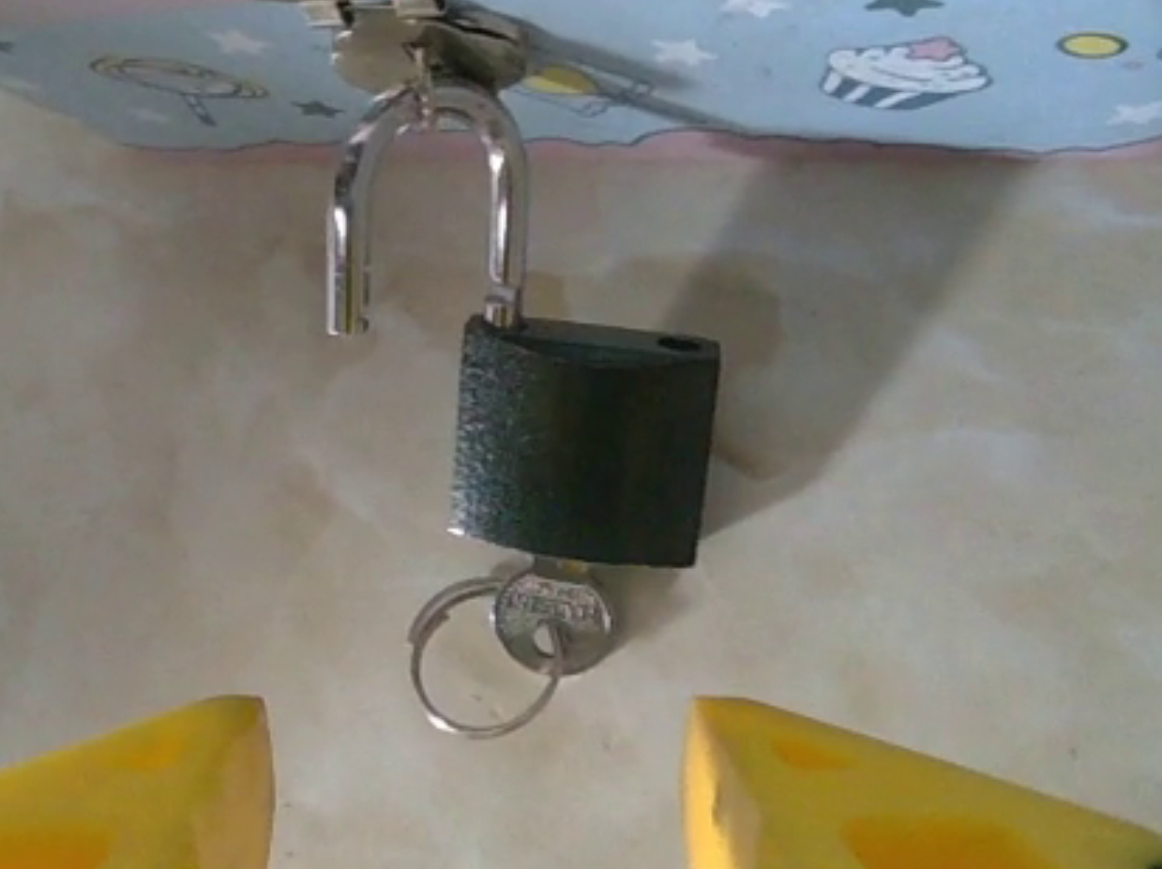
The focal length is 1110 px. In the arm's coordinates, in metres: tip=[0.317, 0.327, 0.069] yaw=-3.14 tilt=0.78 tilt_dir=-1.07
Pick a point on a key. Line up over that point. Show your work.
Key: pixel (550, 614)
Going straight down, the gripper lands at: (663, 690)
Gap right in the image ≈ -0.015 m
Gap up in the image ≈ 0.009 m
Image right, in the arm's axes = (cos(yaw), sin(yaw)) = (cos(-3.14), sin(-3.14)) = (-1.000, -0.002)
Image up, in the arm's axes = (-sin(yaw), cos(yaw)) = (0.002, -1.000)
Move = gap right × image right + gap up × image up = -0.015 × (-1.000, -0.002) + 0.009 × (0.002, -1.000) = (0.015, -0.009) m
Goal = tip + move = (0.317, 0.327) + (0.015, -0.009) = (0.332, 0.318) m
Length of the move = √(0.015² + (-0.009)²) = 0.017 m
Lined up before moving (within 0.02 m)? 0.017 < 0.02, so yes
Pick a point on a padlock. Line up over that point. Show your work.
Padlock: pixel (583, 442)
Going straight down, the gripper lands at: (663, 690)
Gap right in the image ≈ -0.003 m
Gap up in the image ≈ 0.030 m
Image right, in the arm's axes = (cos(yaw), sin(yaw)) = (cos(-3.14), sin(-3.14)) = (-1.000, -0.002)
Image up, in the arm's axes = (-sin(yaw), cos(yaw)) = (0.002, -1.000)
Move = gap right × image right + gap up × image up = -0.003 × (-1.000, -0.002) + 0.030 × (0.002, -1.000) = (0.003, -0.030) m
Goal = tip + move = (0.317, 0.327) + (0.003, -0.030) = (0.320, 0.297) m
Length of the move = √(0.003² + (-0.030)²) = 0.030 m
Lined up before moving (within 0.02 m)? 0.030 ≥ 0.02, so no
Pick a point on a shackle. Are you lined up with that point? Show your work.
Shackle: pixel (412, 184)
Going straight down, the gripper lands at: (663, 690)
Gap right in the image ≈ -0.037 m
Gap up in the image ≈ 0.074 m
Image right, in the arm's axes = (cos(yaw), sin(yaw)) = (cos(-3.14), sin(-3.14)) = (-1.000, -0.002)
Image up, in the arm's axes = (-sin(yaw), cos(yaw)) = (0.002, -1.000)
Move = gap right × image right + gap up × image up = -0.037 × (-1.000, -0.002) + 0.074 × (0.002, -1.000) = (0.037, -0.074) m
Goal = tip + move = (0.317, 0.327) + (0.037, -0.074) = (0.354, 0.253) m
Length of the move = √(0.037² + (-0.074)²) = 0.083 m
Lined up (within 0.02 m)? 0.083 ≥ 0.02, so no
